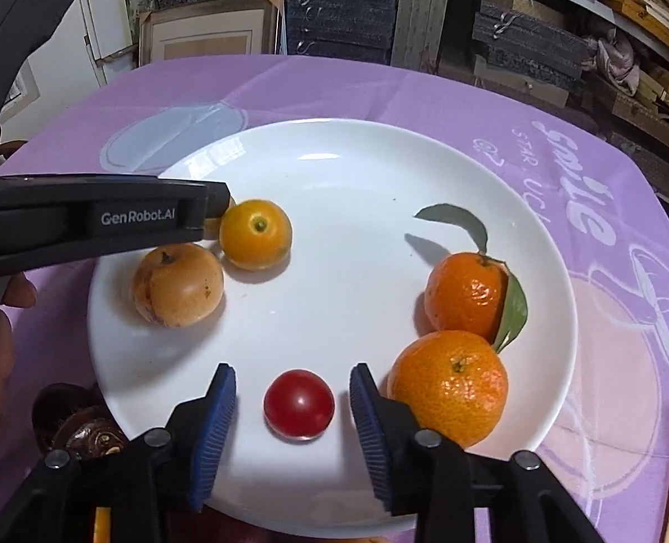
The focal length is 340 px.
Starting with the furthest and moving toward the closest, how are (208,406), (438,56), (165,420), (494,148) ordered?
(438,56) → (494,148) → (165,420) → (208,406)

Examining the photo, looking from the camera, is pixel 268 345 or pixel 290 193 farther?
pixel 290 193

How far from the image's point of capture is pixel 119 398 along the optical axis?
4.26 inches

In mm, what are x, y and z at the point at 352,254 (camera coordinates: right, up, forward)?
(11, 10, 198)

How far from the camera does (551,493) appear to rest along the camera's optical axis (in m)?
0.051

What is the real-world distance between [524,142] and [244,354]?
0.379m

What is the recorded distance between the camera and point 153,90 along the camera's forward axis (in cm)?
40.9

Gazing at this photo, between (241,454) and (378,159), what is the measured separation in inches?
8.18

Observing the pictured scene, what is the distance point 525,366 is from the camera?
142mm

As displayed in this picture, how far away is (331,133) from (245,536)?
0.247 metres

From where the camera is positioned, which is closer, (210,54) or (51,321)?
(51,321)

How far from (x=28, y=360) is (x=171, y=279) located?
12.8 centimetres

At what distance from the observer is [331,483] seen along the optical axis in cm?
11.5

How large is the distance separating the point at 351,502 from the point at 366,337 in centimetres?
8.0

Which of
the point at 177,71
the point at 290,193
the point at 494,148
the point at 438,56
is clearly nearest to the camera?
the point at 290,193

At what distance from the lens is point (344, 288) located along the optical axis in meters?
0.182

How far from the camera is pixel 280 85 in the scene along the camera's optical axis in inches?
15.48

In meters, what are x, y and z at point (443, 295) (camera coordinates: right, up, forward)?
(0.048, -0.010, 0.145)

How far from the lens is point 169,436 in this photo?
6.8cm

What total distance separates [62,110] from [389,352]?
1.465 meters

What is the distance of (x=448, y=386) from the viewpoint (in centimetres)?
10.8

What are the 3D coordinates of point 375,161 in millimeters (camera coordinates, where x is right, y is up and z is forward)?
(31, 79, 240)
